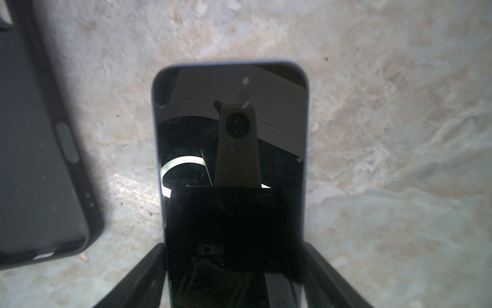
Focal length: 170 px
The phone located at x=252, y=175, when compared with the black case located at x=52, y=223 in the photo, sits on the right.
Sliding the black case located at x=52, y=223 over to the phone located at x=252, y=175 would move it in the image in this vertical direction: up.
